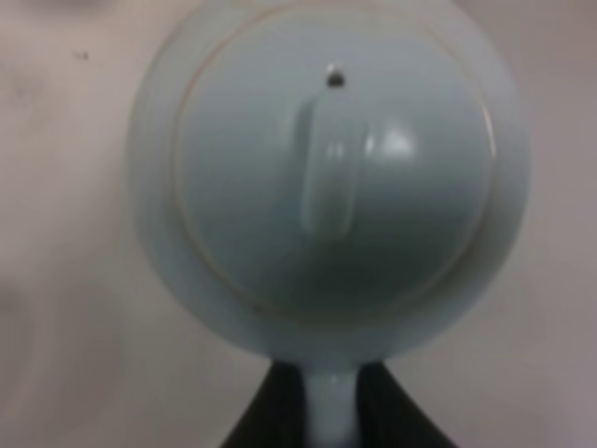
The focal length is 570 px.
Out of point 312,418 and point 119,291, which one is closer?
point 312,418

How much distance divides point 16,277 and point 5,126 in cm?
4.7

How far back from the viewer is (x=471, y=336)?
262 mm

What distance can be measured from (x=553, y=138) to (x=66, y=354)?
0.218 meters

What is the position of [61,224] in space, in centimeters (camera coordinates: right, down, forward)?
(-7.9, 0.0, 18.8)

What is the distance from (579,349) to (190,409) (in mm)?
176

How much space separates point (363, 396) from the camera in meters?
0.100

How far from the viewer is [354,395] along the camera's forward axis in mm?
105

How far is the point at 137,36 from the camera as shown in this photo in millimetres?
194

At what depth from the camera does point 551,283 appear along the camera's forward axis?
0.260m

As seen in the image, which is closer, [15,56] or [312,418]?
[312,418]

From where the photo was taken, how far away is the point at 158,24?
19.8 centimetres

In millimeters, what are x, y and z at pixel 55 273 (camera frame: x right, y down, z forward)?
(-82, 16, 191)

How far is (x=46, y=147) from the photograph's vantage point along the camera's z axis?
0.179 meters

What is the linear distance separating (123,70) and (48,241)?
0.062m

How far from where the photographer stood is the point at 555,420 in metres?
0.262

